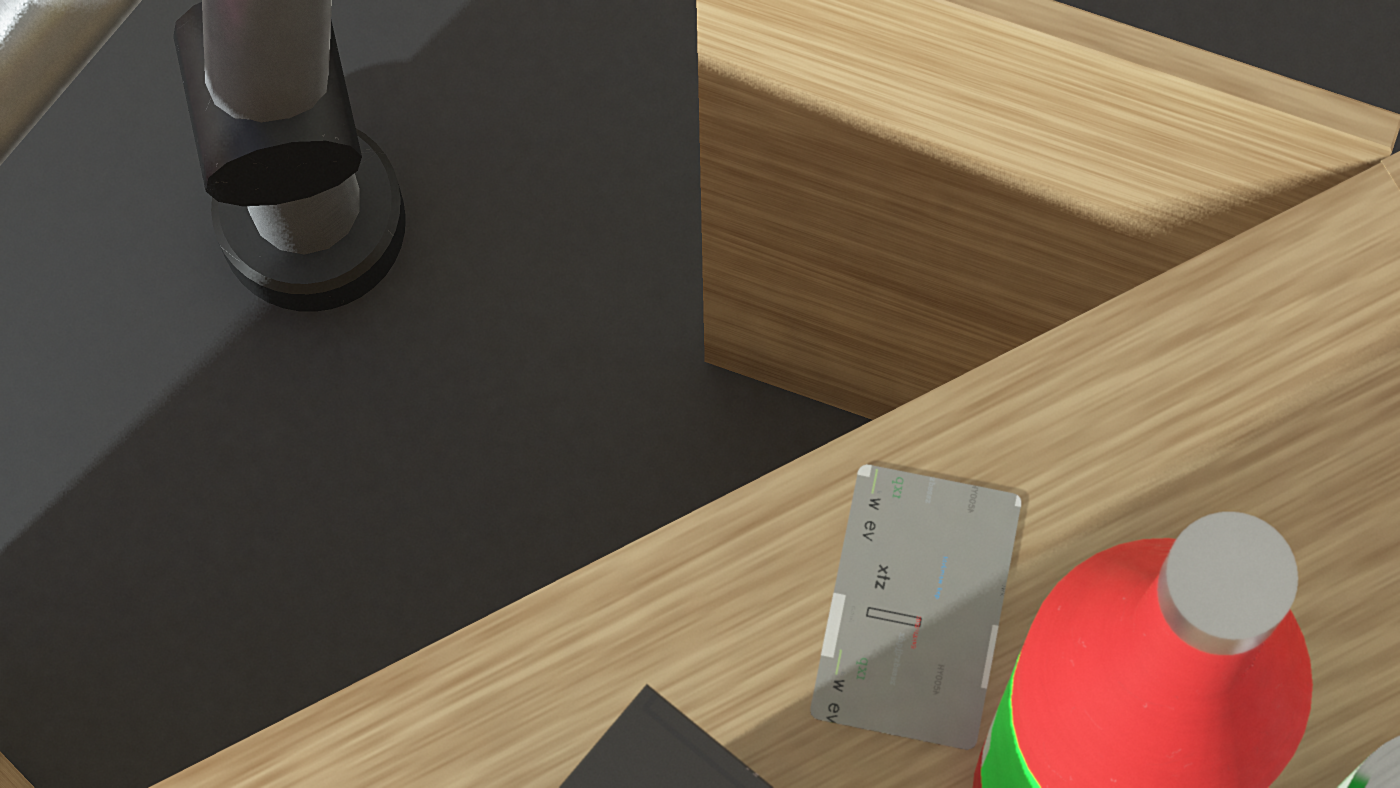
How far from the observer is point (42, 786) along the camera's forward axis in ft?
5.116

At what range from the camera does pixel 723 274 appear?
1477 mm

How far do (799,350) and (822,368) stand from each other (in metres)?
0.020

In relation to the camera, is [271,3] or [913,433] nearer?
[913,433]

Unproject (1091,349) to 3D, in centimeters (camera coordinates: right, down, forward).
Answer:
(12.9, -1.5, 108.1)

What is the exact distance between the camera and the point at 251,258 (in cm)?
159.8

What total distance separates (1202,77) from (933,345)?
37.2cm

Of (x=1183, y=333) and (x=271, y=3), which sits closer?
(x=1183, y=333)

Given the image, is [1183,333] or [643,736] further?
[1183,333]

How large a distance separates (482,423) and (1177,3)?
414 mm

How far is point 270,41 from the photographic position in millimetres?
1356

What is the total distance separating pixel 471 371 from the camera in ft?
5.306

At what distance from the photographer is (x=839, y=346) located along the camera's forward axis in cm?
151.5

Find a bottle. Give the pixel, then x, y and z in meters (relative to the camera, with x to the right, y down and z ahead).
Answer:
(1160,668), at (0.112, 0.066, 0.794)

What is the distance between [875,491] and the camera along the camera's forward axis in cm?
106.7

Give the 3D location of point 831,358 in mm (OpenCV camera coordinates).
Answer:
(62, -17, 1536)

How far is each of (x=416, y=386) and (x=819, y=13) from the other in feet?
1.654

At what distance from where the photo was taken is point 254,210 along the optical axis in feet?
5.120
